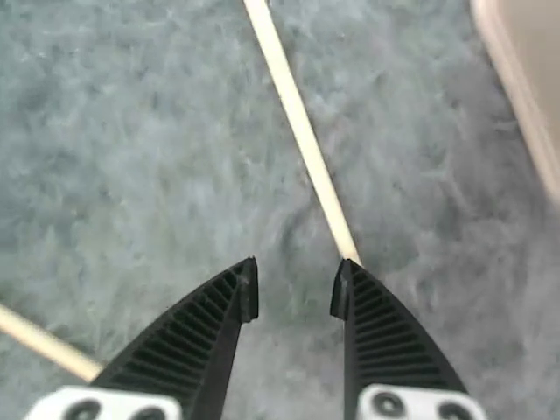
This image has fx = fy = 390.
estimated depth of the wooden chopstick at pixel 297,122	12.5 cm
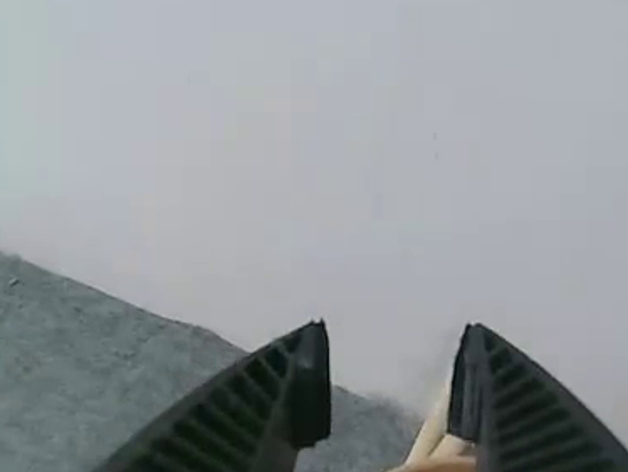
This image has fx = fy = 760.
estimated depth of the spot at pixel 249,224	47.5 cm
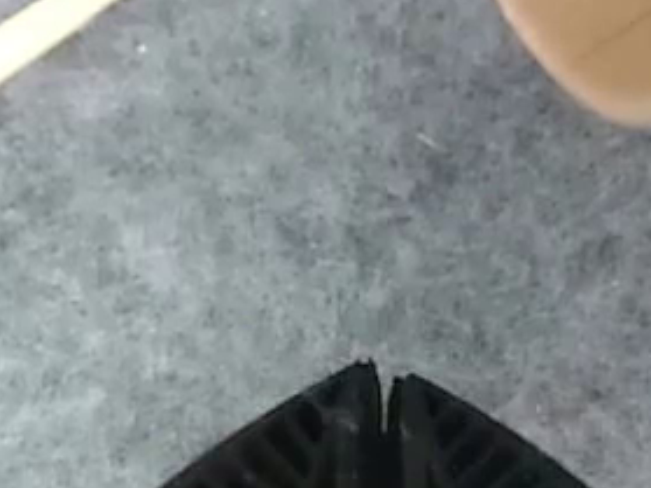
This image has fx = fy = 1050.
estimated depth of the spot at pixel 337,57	12.6 cm
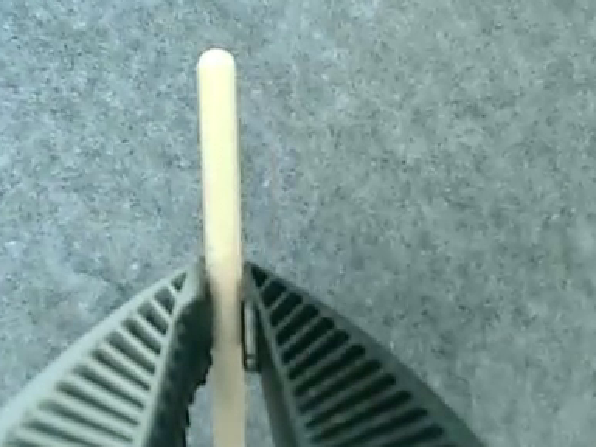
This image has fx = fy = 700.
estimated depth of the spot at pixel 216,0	22.1 cm
